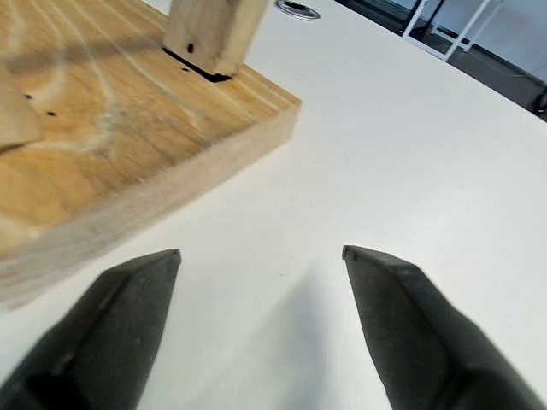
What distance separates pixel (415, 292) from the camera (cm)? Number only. 6.2
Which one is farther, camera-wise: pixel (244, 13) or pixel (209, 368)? pixel (244, 13)
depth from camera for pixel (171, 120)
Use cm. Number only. 12.3
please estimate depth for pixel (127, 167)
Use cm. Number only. 10.0
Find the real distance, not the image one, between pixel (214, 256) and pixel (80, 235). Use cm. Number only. 4.8
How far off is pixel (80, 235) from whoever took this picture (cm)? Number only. 8.9
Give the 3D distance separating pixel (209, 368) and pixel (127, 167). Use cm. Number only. 7.9
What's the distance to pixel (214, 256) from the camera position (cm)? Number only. 11.2
